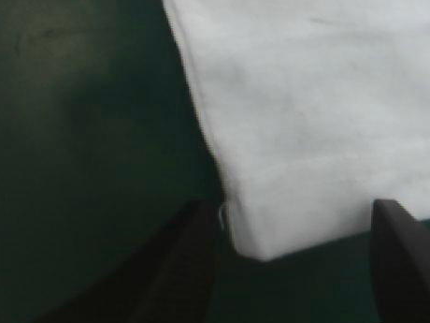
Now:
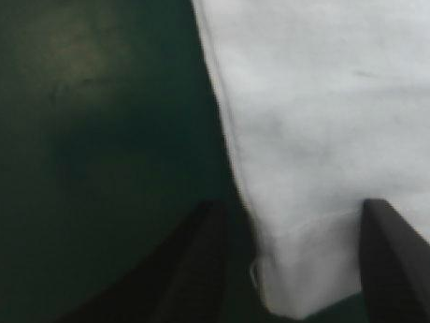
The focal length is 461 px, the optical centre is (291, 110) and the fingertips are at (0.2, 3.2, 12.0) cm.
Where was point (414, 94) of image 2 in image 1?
[368, 39]
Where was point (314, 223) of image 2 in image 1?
[280, 169]
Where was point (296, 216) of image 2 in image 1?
[262, 161]
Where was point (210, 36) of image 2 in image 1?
out of view
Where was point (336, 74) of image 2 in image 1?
[292, 21]
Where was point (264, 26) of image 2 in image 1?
out of view
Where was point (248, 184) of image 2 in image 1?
[212, 129]
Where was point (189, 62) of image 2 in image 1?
[149, 10]
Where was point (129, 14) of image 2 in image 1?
out of view
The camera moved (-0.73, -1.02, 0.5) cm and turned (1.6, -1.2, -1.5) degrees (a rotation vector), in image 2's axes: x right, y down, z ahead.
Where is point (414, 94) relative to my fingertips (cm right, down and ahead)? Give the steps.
In image 1: (368, 39)
Lens distortion: small
Corrected for the turn = (368, 39) rotated by (-1.6, 1.2, 1.5) degrees = (379, 54)
Parallax in y = 54 - 94 = -40 px
Pixels from centre = 54 - 110 = -56 px
Depth = (focal length * move down - pixels from centre * move ahead) / parallax = (461 * (-1.02) - (-56) * 0.5) / (-40) = (-470.22 - (-28)) / (-40) = -442.22 / (-40) = 11.1 cm
Right of the camera = (x - centre x) * depth / focal length = (414 - 291) * 11.1 / 461 = 3.0 cm
Down from the camera = (y - centre y) * depth / focal length = (94 - 110) * 11.1 / 461 = -0.4 cm
Offset = (right, down, depth) - fingertips = (3.0, -0.4, 11.1) - (0.2, 3.2, 12.0) = (2.8, -3.6, -0.9) cm
Would the fingertips close on that exact spot? no
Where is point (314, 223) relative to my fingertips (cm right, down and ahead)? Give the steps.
In image 1: (280, 169)
Lens distortion: small
Corrected for the turn = (280, 169) rotated by (-1.6, 1.2, 1.5) degrees = (288, 182)
Parallax in y = 182 - 223 = -41 px
Pixels from centre = 182 - 110 = 72 px
Depth = (focal length * move down - pixels from centre * move ahead) / parallax = (461 * (-1.02) - 72 * 0.5) / (-41) = (-470.22 - 36) / (-41) = -506.22 / (-41) = 12.3 cm
Right of the camera = (x - centre x) * depth / focal length = (314 - 291) * 12.3 / 461 = 0.6 cm
Down from the camera = (y - centre y) * depth / focal length = (223 - 110) * 12.3 / 461 = 3.0 cm
Offset = (right, down, depth) - fingertips = (0.6, 3.0, 12.3) - (0.2, 3.2, 12.0) = (0.4, -0.2, 0.3) cm
Would the fingertips close on that exact spot? yes
